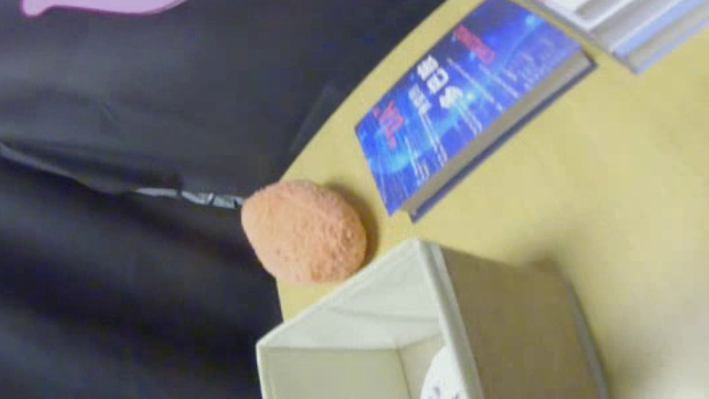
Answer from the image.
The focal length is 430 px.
[request] Is the open storage box at pixel (345, 385) less than 7.3 in out from the lens?
[reply] no
[request] Give the depth of the point at (186, 19) relative to the camera. (Unit: inches) Tell me briefly.
[reply] About 24.1 in.
[request] From this vantage point, how far off is the blue book at pixel (471, 100)? (Unit: inches) Tell me briefly.
[reply] It's 16.7 in away.
[request] Say the depth of the bumpy orange ball at pixel (305, 229). (Unit: inches) Tell me briefly.
[reply] 19.8 in, roughly.
[request] I'd like the distance from the camera to the point at (192, 211). (Unit: inches) Tell me briefly.
[reply] 33.3 in from the camera.
[request] Report the depth value at the point at (142, 283). (Unit: inches) Tell me briefly.
[reply] Roughly 27.2 in from the viewpoint.
[request] Looking at this photo, is the point at (620, 257) or the point at (362, 277) farther from where the picture was taken? Tell me briefly.
[reply] The point at (620, 257), I'd say.
[request] Say the depth of the point at (412, 255). (Unit: inches) Tell me briefly.
[reply] About 8.7 in from the camera.
